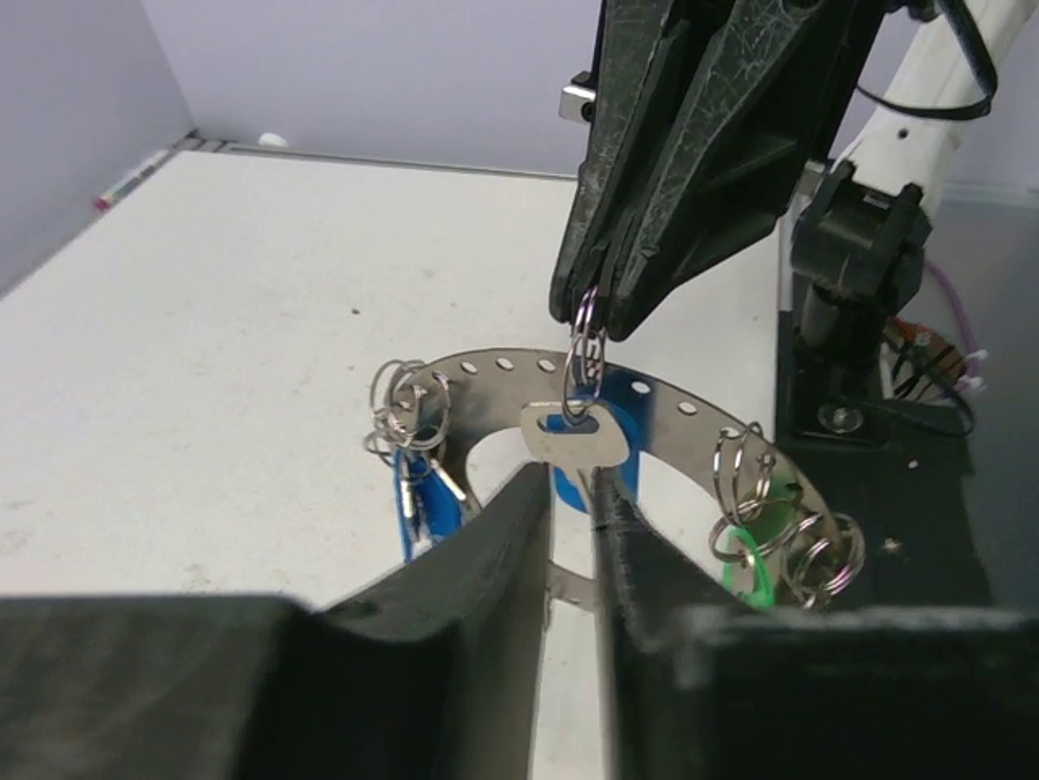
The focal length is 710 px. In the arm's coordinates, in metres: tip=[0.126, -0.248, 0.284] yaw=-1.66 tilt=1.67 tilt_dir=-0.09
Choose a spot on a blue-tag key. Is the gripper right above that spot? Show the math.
Blue-tag key: pixel (577, 434)
Where the gripper would land: below the image
Error right in the image ≈ 0.001 m
Error up in the image ≈ 0.014 m
Image right, in the arm's axes = (cos(yaw), sin(yaw)) = (cos(-1.66), sin(-1.66)) = (-0.089, -0.996)
Image up, in the arm's axes = (-sin(yaw), cos(yaw)) = (0.996, -0.089)
Move = error right * image right + error up * image up = 0.001 * (-0.089, -0.996) + 0.014 * (0.996, -0.089) = (0.014, -0.002) m
New position = tip + move = (0.126, -0.248) + (0.014, -0.002) = (0.140, -0.250) m
Length of the move = sqrt(0.014^2 + (-0.002)^2) = 0.014 m
Lined up (within 0.02 m)? 0.014 < 0.02, so yes
